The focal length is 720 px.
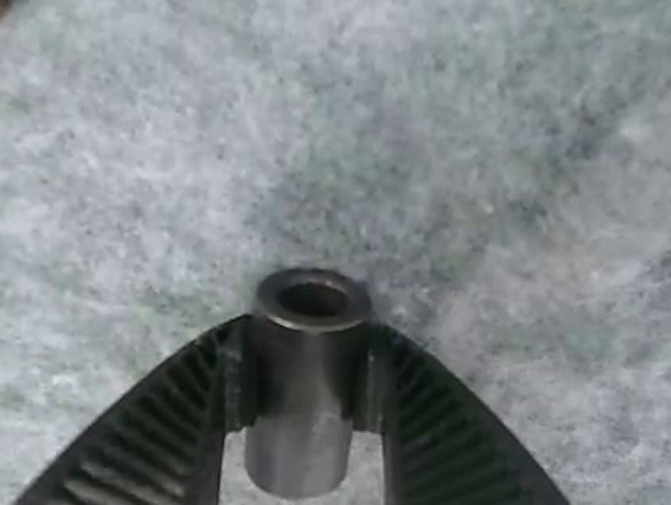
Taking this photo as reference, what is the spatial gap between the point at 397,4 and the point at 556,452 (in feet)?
0.281

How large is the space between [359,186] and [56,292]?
0.179 feet

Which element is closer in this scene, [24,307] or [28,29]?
[28,29]

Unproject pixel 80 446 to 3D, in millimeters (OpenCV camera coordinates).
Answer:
(-32, 25, 94)

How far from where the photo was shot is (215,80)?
0.352 feet

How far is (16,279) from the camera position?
4.84 inches

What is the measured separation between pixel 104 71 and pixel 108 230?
2.6 cm

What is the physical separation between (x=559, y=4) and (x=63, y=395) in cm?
10.6

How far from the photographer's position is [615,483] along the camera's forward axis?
0.137m

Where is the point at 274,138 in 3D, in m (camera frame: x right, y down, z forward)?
(-0.009, -0.018, 0.111)

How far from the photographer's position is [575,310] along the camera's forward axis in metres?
0.121

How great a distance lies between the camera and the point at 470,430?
0.100 meters

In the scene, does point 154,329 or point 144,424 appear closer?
point 144,424

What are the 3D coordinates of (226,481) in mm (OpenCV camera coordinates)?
(-20, 43, 139)

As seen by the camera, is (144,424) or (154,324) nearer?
(144,424)

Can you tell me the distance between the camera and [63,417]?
135 mm

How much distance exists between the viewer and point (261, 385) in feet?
0.380

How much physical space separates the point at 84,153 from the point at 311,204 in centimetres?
3.6

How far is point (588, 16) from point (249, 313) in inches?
2.78

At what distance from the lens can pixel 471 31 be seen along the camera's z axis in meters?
0.102

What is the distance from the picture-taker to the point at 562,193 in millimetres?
112
